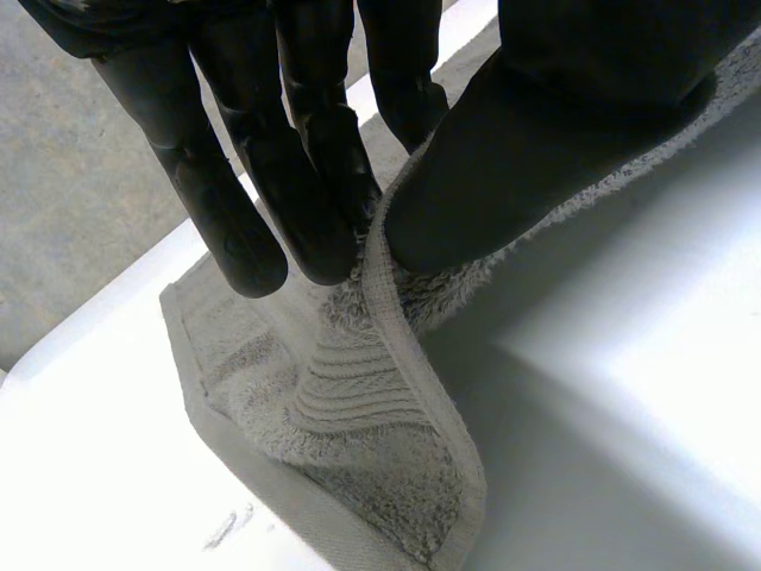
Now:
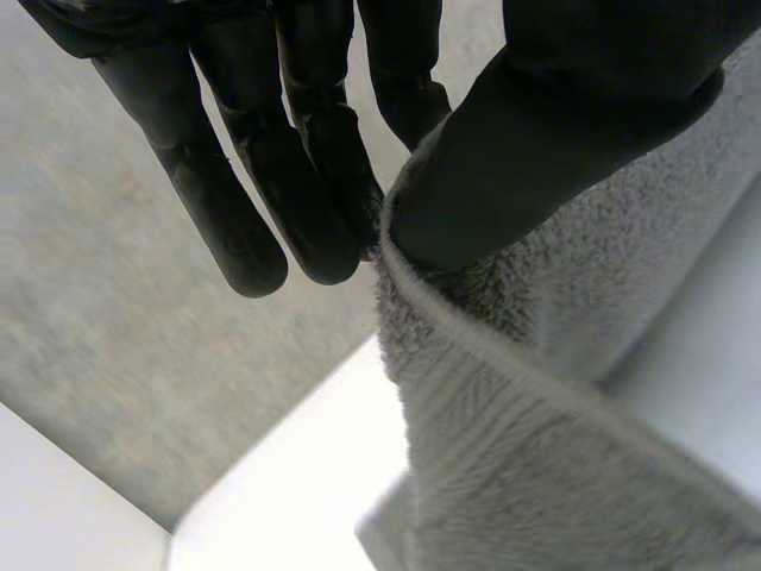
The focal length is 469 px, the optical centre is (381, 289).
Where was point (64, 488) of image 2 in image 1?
out of view
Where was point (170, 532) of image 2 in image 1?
[7, 371]
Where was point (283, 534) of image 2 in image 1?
[112, 349]
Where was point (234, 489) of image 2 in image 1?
[77, 322]
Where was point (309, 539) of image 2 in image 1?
[135, 348]
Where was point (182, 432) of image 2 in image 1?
[13, 261]
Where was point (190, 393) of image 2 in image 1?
[20, 215]
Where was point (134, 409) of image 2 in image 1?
out of view
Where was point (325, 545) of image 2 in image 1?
[148, 350]
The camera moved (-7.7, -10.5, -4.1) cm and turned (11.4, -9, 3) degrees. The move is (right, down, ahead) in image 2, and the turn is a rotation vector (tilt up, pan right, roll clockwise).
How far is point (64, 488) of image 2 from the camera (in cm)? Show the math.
In image 1: out of view, so can't triangulate
Depth ≈ 59.1 cm
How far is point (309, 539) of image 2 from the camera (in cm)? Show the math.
In image 1: (135, 348)
Lens distortion: small
Corrected for the turn = (135, 348) rotated by (-11.4, 9, -3) degrees = (219, 450)
Shift in x = 219 - 309 = -90 px
Pixels from centre = 219 - 381 = -162 px
Depth = (focal length * move right - pixels from centre * move ahead) / shift = (469 * (-7.7) - (-162) * (-4.1)) / (-90) = (-3611.3 - 664.2) / (-90) = -4275.5 / (-90) = 47.5 cm
